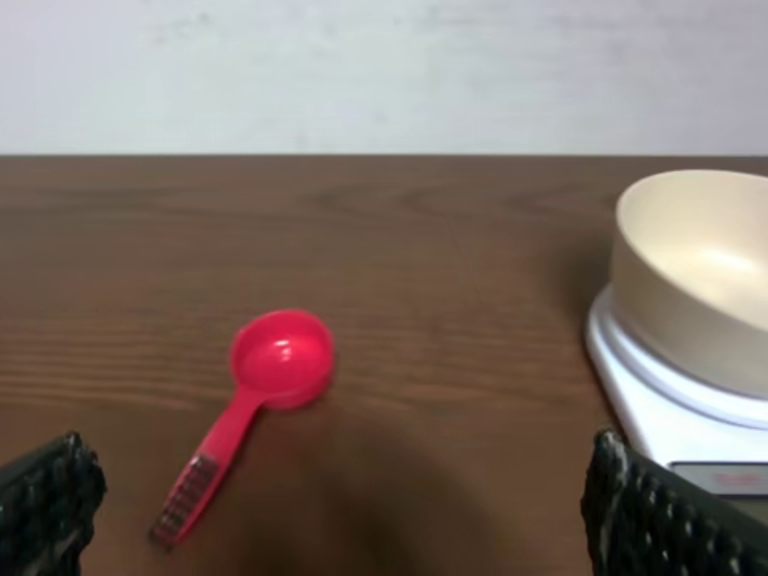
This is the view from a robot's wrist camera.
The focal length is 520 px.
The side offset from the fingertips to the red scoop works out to 4.2 centimeters to the left.
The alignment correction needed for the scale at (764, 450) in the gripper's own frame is 23.0 centimeters to the right and 13.3 centimeters down.
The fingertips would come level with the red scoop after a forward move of 22.1 centimeters.
